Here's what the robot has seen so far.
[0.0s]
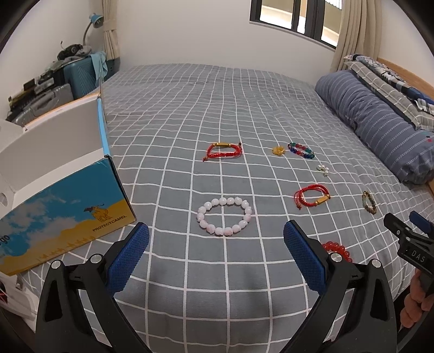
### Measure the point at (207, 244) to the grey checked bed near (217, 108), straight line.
approximately 47.6 cm

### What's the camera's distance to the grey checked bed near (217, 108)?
approximately 54.7 cm

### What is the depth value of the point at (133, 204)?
approximately 23.2 cm

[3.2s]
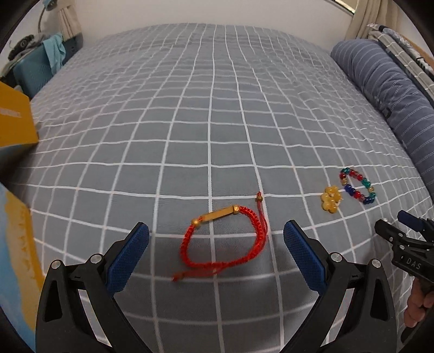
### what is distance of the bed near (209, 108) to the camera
approximately 23.8 cm

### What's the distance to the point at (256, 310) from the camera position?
approximately 9.7 cm

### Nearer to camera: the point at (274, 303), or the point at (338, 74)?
the point at (274, 303)

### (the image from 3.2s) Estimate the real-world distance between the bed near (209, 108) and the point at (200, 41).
approximately 49.6 cm

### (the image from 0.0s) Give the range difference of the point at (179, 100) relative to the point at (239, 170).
approximately 28.8 cm

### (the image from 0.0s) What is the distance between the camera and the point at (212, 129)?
approximately 41.5 cm

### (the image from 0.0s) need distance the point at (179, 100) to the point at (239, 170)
approximately 44.8 cm

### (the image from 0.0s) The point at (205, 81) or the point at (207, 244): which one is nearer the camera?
the point at (207, 244)

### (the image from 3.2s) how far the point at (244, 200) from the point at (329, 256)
approximately 9.8 cm

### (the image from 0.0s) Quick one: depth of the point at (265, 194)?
approximately 26.5 cm

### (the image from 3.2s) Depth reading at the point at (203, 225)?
approximately 13.8 cm

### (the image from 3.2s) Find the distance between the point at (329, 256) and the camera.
approximately 6.2 cm

